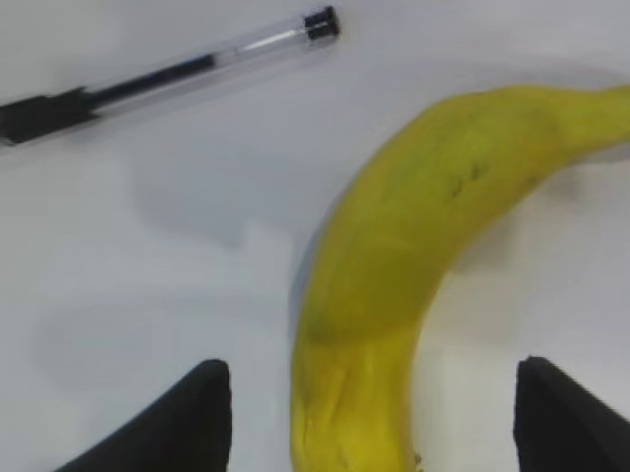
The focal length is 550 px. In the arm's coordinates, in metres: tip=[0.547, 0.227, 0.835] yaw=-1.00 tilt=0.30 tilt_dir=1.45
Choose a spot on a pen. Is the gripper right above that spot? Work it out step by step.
Pen: pixel (168, 72)
Spot straight below the gripper: (389, 362)
Offset right in the image ≈ -0.077 m
Offset up in the image ≈ 0.077 m
Image right, in the arm's axes = (cos(yaw), sin(yaw)) = (cos(-1.00), sin(-1.00)) = (0.540, -0.841)
Image up, in the arm's axes = (-sin(yaw), cos(yaw)) = (0.841, 0.540)
Move = offset right * image right + offset up * image up = -0.077 * (0.540, -0.841) + 0.077 * (0.841, 0.540) = (0.023, 0.106) m
New position = tip + move = (0.547, 0.227) + (0.023, 0.106) = (0.570, 0.333) m
Distance to move = sqrt(0.023^2 + 0.106^2) = 0.108 m
Lined up (within 0.02 m)? 0.108 >= 0.02, so no
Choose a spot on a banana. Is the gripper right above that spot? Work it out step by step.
Banana: pixel (393, 272)
Spot straight below the gripper: (389, 362)
Offset right in the image ≈ 0.001 m
Offset up in the image ≈ 0.023 m
Image right, in the arm's axes = (cos(yaw), sin(yaw)) = (cos(-1.00), sin(-1.00)) = (0.540, -0.841)
Image up, in the arm's axes = (-sin(yaw), cos(yaw)) = (0.841, 0.540)
Move = offset right * image right + offset up * image up = 0.001 * (0.540, -0.841) + 0.023 * (0.841, 0.540) = (0.020, 0.012) m
New position = tip + move = (0.547, 0.227) + (0.020, 0.012) = (0.567, 0.239) m
Distance to move = sqrt(0.020^2 + 0.012^2) = 0.023 m
Lined up (within 0.02 m)? 0.023 >= 0.02, so no
